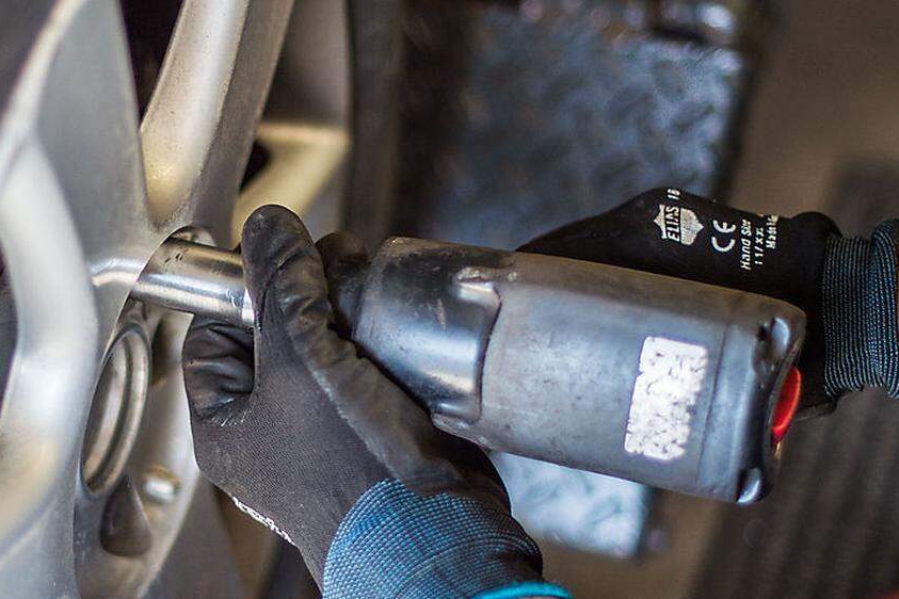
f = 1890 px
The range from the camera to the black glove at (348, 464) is 73.8cm.
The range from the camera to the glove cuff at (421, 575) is 72.3cm.
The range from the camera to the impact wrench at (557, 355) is 71.0cm.
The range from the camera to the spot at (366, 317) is 73.6cm.
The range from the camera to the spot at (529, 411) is 71.9cm.
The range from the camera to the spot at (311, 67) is 104.8cm.
